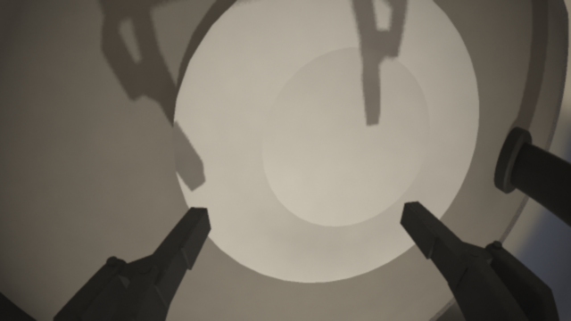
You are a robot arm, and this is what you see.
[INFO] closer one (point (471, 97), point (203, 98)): Point (203, 98).
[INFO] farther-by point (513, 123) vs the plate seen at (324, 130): 42 millimetres.
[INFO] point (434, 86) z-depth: 128 millimetres.
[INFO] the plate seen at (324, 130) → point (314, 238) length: 80 millimetres.
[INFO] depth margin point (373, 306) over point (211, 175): 122 millimetres.
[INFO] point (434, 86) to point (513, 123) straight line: 184 millimetres.
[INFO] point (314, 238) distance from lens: 157 millimetres.
